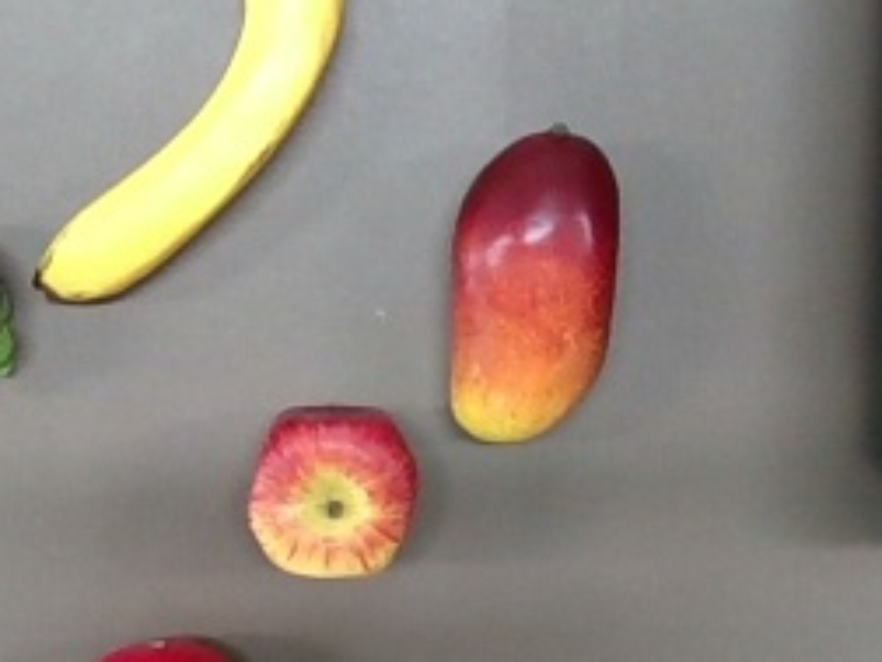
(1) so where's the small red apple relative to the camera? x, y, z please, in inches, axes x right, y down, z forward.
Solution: (-0.7, 2.5, 19.8)
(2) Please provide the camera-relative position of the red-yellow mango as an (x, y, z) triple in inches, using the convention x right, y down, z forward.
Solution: (2.1, -0.5, 19.7)
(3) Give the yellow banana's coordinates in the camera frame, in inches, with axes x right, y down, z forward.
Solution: (-2.3, -3.3, 20.3)
